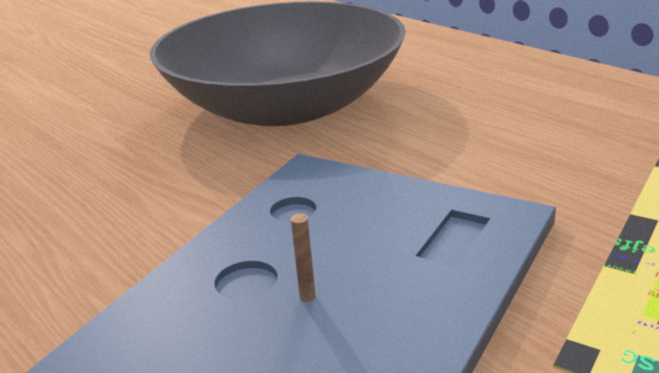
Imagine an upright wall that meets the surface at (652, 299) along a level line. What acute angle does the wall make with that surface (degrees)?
90°

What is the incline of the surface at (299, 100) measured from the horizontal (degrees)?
57°

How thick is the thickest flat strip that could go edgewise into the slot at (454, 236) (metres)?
0.017 m

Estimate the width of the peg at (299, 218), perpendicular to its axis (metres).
0.006 m

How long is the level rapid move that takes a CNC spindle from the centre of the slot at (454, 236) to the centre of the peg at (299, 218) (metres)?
0.066 m

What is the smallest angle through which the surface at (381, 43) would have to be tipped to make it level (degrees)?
57°

